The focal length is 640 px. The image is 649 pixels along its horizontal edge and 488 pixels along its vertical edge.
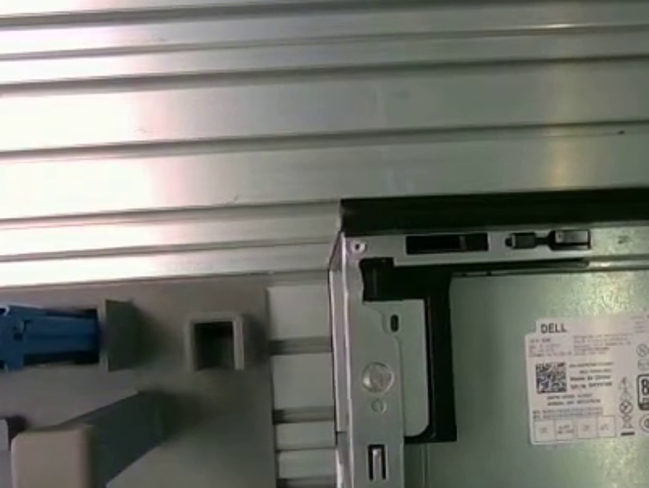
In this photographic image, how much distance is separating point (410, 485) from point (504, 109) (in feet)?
0.83

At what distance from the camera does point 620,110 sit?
15.23 inches

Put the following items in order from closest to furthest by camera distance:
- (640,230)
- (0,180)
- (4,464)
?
(640,230) < (4,464) < (0,180)

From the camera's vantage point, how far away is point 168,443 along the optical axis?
1.158ft

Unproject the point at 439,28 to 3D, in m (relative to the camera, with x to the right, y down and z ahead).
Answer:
(0.069, -0.127, 0.390)

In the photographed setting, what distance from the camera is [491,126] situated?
15.13 inches

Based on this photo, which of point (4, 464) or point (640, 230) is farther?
point (4, 464)

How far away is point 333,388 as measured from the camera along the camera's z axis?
363 millimetres

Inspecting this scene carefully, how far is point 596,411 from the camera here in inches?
8.25

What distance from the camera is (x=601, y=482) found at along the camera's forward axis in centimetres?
20.7

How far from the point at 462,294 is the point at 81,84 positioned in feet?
0.91

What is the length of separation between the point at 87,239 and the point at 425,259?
0.781ft

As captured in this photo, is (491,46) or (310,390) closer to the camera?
(310,390)

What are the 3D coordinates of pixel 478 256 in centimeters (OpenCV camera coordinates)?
(5.0, 0.4, 20.6)

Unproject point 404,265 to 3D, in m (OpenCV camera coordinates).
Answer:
(0.025, 0.007, 0.204)

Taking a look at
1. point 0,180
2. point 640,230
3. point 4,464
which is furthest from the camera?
point 0,180

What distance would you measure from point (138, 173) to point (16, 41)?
107 millimetres

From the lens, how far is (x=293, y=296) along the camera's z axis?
37.0 cm

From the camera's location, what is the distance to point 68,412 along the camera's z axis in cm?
35.1

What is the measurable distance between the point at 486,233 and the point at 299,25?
0.23 meters

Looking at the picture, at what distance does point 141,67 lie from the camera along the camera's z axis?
385 mm

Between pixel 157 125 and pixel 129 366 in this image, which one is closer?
pixel 129 366

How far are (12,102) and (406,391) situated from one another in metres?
0.31
